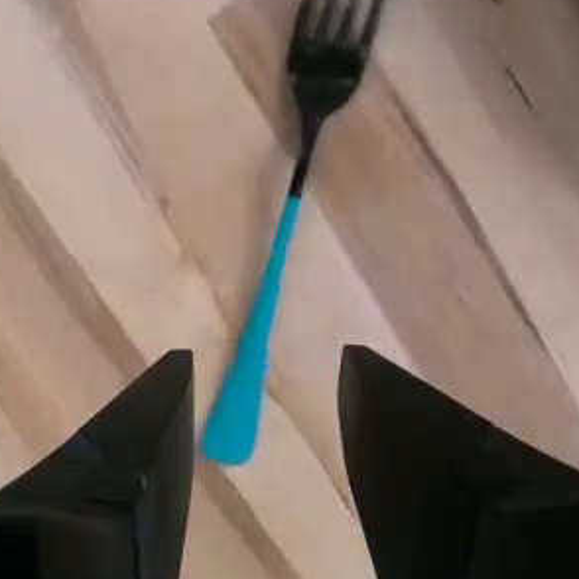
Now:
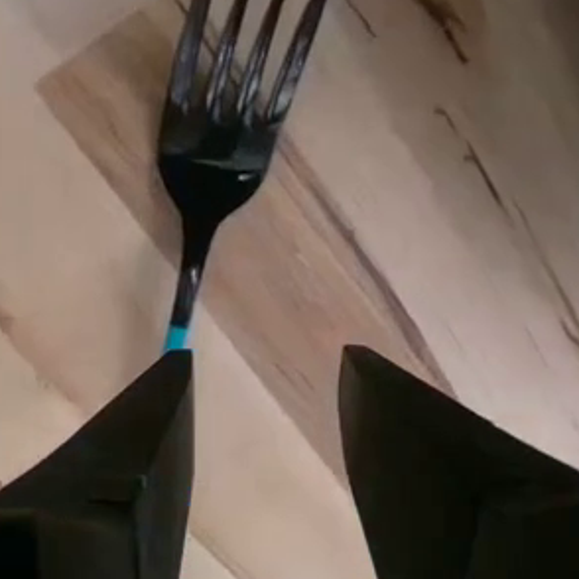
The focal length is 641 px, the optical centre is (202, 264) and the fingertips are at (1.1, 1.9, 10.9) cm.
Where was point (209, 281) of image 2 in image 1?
[315, 174]
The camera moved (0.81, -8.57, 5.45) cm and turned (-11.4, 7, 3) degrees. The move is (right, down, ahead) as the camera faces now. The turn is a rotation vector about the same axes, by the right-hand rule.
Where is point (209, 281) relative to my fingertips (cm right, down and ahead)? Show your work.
Same point in image 1: (315, 174)
Lens distortion: small
Corrected for the turn = (315, 174) rotated by (11.4, -7, -3) degrees = (231, 36)
Parallax in y = 36 - 281 = -245 px
Pixels from centre = 36 - 264 = -228 px
Depth = (focal length × move down - pixels from centre × move ahead) / parallax = (641 × (-8.57) - (-228) × 5.45) / (-245) = (-5493.37 - (-1242.6)) / (-245) = -4250.77 / (-245) = 17.4 cm
Right of the camera = (x - centre x) × depth / focal length = (209 - 202) × 17.4 / 641 = 0.2 cm
Down from the camera = (y - centre y) × depth / focal length = (281 - 264) × 17.4 / 641 = 0.5 cm
From the fingertips = (right, down, depth) - fingertips = (0.2, 0.5, 17.4) - (1.1, 1.9, 10.9) = (-0.9, -1.4, 6.5) cm
Between the fingers? no
